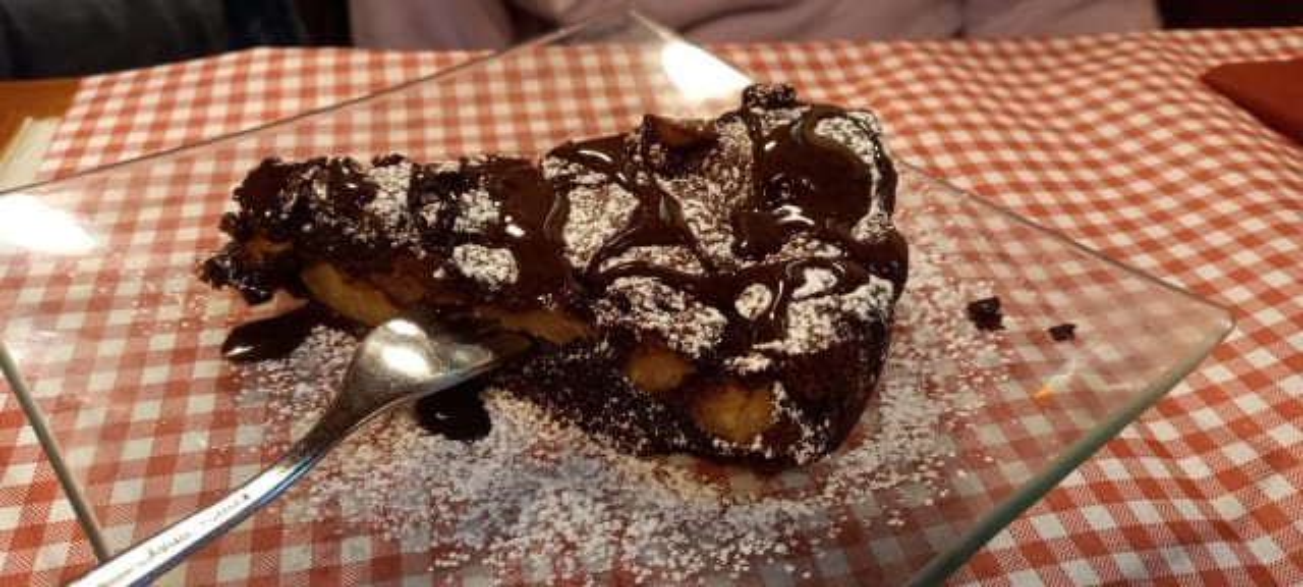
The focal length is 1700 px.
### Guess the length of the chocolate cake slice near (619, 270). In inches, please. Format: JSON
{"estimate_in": 4.7}

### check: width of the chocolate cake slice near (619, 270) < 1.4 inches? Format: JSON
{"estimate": false}

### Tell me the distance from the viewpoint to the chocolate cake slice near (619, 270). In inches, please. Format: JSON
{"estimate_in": 11.6}

